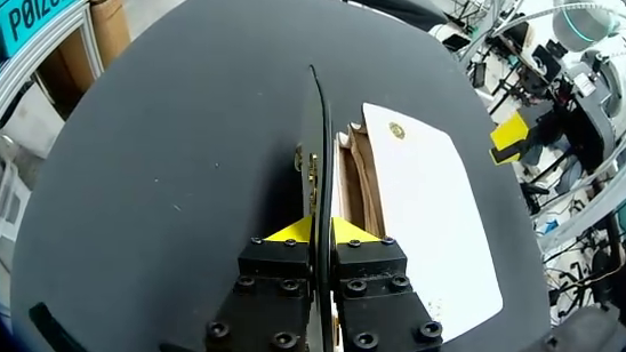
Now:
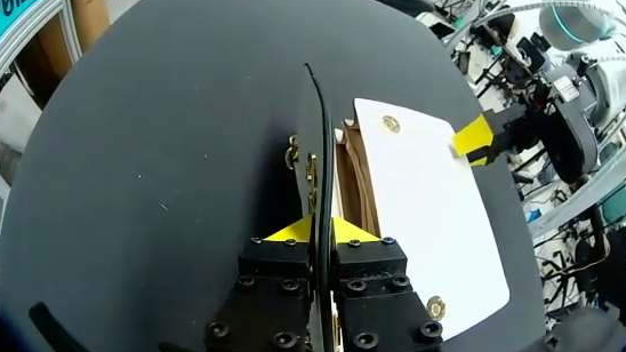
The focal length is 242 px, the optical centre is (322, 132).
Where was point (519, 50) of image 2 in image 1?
[534, 59]
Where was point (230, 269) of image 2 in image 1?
[234, 269]
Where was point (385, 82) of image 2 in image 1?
[394, 96]
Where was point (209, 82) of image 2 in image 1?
[222, 97]
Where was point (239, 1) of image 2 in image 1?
[252, 20]
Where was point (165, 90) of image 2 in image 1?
[180, 104]
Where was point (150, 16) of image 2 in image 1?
[167, 34]
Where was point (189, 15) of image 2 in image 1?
[204, 33]
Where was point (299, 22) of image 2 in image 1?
[310, 39]
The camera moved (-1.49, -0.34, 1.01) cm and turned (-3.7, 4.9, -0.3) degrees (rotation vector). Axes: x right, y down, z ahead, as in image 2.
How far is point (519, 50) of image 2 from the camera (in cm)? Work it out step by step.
Match in image 1: (534, 59)
Lens distortion: too large to triangulate
Estimated depth ≈ 150.3 cm
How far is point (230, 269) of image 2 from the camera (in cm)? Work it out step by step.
Match in image 1: (234, 269)
Lens distortion: too large to triangulate
Estimated depth ≈ 14.2 cm
